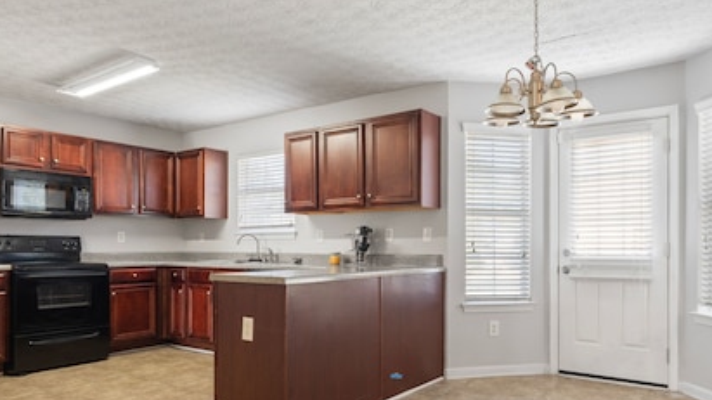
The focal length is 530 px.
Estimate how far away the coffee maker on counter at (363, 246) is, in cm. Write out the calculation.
Endpoints: (364, 225), (360, 263)
Actual span ≈ 35.2 cm
Span in the image = √((364 − 360)² + (263 − 225)²) = 38 px
Distance from the camera = focal length × actual span ÷ span in the image = 530 × 35.2 ÷ 38 = 490.9 cm
